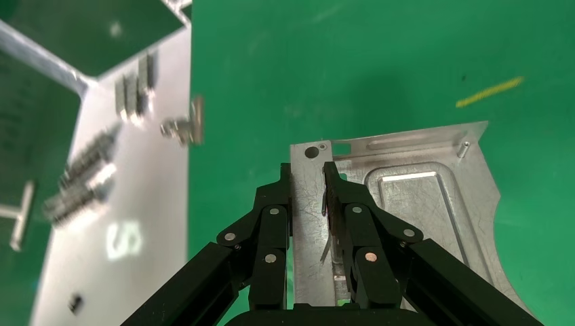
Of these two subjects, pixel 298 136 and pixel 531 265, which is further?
pixel 298 136

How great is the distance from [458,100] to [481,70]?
0.04 metres

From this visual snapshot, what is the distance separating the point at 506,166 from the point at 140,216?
52.4cm

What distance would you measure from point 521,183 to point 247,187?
0.821 feet

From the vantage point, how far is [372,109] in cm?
30.5

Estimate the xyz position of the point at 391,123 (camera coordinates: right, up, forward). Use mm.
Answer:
(102, 43, 290)

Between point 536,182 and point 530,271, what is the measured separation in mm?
68

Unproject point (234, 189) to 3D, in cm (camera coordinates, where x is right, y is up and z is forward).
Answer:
(-6.1, -2.6, 33.6)

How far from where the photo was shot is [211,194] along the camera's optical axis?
347 mm

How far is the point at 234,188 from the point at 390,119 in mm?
184

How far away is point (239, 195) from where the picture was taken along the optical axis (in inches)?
13.02

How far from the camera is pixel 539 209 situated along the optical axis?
0.22 meters

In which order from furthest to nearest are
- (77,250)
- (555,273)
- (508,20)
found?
1. (77,250)
2. (508,20)
3. (555,273)

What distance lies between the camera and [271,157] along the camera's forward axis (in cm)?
33.2

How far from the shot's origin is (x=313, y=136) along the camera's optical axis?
1.049 ft

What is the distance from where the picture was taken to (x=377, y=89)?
1.019 feet

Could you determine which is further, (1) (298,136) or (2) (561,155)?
(1) (298,136)

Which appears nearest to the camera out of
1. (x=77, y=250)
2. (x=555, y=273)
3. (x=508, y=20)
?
(x=555, y=273)

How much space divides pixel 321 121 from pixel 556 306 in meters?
0.24

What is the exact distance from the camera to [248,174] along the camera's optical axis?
33.6 centimetres

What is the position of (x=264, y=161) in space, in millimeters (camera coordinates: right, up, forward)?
(-26, 6, 334)

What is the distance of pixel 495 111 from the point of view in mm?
258
